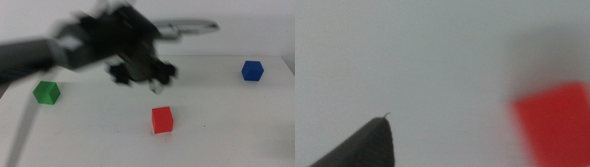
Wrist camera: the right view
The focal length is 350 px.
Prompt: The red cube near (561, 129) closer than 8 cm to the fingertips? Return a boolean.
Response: false

